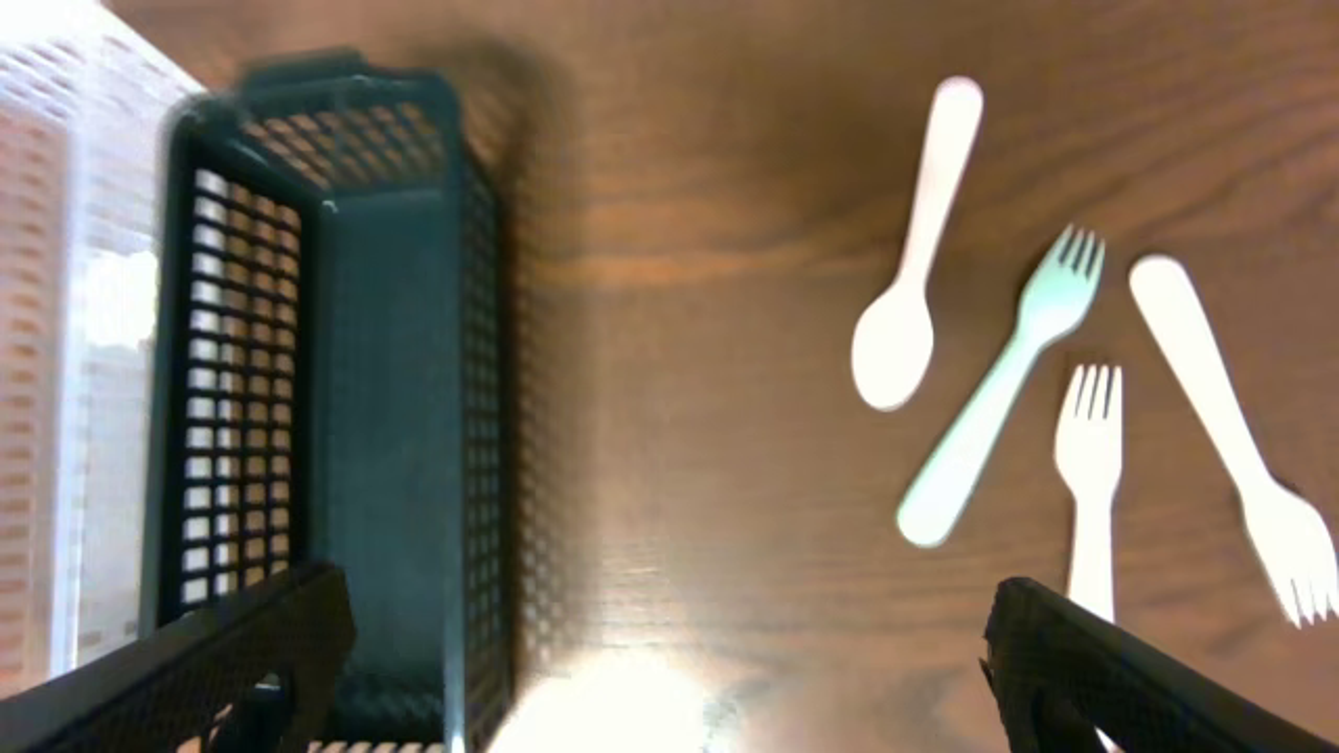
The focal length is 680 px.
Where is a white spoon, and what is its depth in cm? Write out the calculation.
Position in the image: (894, 333)
Edge pixels: (879, 409), (948, 79)
Size in the image = √((948 - 879)² + (409 - 79)²) = 337 px
Physical size ≈ 15.8 cm
Distance from the camera = focal length · physical size / size in the image = 680 · 15.8 / 337 = 31.9 cm
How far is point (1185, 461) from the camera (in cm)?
28.7
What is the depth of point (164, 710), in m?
0.06
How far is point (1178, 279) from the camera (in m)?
0.29
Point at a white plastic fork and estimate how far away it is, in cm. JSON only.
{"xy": [1285, 523], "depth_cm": 27.4}
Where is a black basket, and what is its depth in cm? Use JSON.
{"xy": [327, 459], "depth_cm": 33.8}
